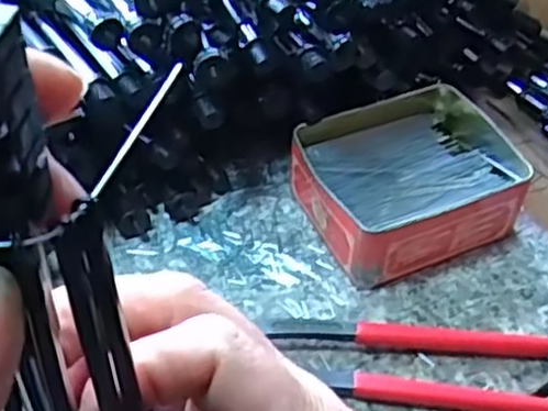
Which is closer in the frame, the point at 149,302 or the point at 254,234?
the point at 149,302

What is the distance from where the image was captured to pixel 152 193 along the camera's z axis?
1.540 ft

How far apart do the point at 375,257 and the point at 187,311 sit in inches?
9.77

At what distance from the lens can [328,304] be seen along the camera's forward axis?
1.406 feet

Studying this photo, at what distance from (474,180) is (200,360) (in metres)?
0.339

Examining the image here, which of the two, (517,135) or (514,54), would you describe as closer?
(517,135)

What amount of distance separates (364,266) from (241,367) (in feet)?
0.871

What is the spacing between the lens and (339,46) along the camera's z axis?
16.71 inches

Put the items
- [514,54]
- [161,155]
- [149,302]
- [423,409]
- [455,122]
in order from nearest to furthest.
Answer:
[149,302]
[423,409]
[161,155]
[455,122]
[514,54]

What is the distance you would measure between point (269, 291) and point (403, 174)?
11.2cm

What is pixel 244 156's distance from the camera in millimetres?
511

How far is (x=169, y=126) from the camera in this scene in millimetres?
453

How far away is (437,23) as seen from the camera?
539mm

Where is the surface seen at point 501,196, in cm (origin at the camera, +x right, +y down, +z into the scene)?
(13.5, -0.6, 44.9)

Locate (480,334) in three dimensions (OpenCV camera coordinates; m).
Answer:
(0.111, 0.069, 0.407)

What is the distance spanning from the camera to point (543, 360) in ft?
1.333

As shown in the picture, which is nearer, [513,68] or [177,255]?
[177,255]

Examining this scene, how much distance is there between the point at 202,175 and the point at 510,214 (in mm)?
189

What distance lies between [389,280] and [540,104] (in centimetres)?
22.4

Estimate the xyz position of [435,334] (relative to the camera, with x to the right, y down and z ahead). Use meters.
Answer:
(0.086, 0.069, 0.406)

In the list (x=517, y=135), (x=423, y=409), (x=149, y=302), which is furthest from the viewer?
(x=517, y=135)

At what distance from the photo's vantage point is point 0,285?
0.365 feet

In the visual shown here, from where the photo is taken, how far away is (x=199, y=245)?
45.5cm
